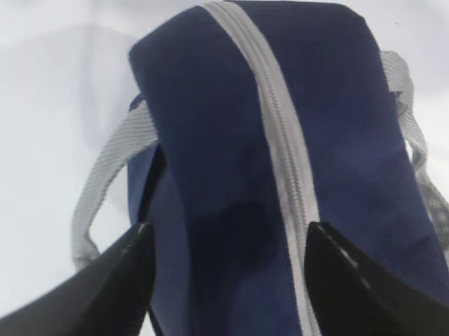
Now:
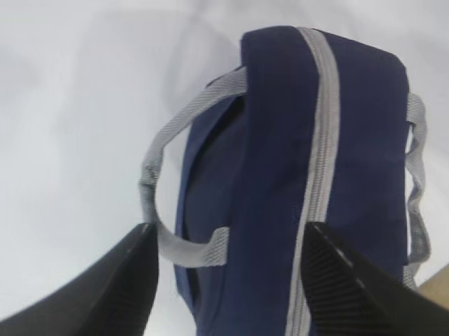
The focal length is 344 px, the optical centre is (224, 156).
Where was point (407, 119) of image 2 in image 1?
[390, 89]
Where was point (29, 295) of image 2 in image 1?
out of view
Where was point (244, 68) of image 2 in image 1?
[145, 99]
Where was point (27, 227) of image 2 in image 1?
out of view
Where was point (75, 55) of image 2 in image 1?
out of view
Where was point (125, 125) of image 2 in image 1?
[50, 190]
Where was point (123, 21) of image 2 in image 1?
[2, 65]
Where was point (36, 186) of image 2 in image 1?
out of view
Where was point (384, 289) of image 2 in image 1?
on the gripper
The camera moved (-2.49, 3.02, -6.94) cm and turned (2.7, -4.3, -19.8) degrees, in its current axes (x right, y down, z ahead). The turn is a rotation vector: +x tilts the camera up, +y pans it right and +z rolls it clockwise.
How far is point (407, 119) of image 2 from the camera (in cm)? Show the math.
In image 1: (390, 89)
Lens distortion: small
With the camera's turn undone = (390, 89) rotated by (-2.7, 4.3, 19.8) degrees = (433, 170)
Disparity in y = 170 - 119 = 51 px
Pixels from centre = 170 - 156 = 14 px
Depth = (focal length * move down - pixels from centre * move ahead) / disparity = (344 * 3.02 - 14 * (-6.94)) / 51 = (1038.88 - (-97.16)) / 51 = 1136.04 / 51 = 22.3 cm
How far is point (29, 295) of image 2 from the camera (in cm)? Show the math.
In image 1: out of view, so can't triangulate
Estimated depth: about 36.1 cm
